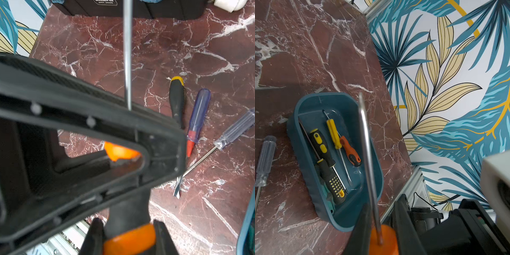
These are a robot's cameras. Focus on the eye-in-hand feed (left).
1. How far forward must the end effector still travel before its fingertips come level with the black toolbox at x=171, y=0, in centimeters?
Something like 29 centimeters.
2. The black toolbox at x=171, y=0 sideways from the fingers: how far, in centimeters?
Around 6 centimeters right.
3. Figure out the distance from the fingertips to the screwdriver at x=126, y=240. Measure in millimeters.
Approximately 23 millimeters.
